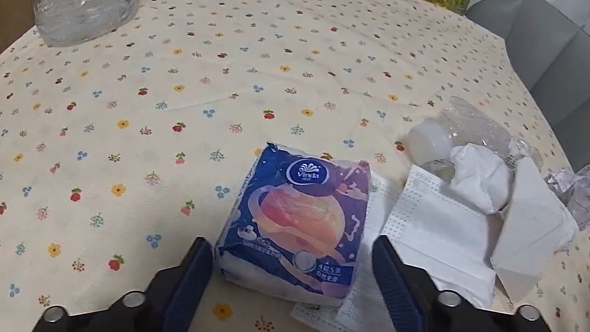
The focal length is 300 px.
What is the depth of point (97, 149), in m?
0.15
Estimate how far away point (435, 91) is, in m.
0.25
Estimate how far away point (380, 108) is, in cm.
21.0
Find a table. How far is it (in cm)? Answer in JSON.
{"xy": [194, 60], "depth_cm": 21.2}
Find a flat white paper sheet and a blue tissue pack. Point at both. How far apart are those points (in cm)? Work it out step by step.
Flat white paper sheet: pixel (535, 231), depth ≈ 10.8 cm
Blue tissue pack: pixel (298, 229), depth ≈ 11.9 cm
Offset across the image ≈ 12.1 cm
Depth offset = 11.9 − 10.8 = 1.1 cm
Straight-line distance = √(offset across the image² + depth offset²) = √(12.1² + 1.1²) = 12.1 cm
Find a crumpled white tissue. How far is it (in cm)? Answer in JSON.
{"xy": [481, 178], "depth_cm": 12.9}
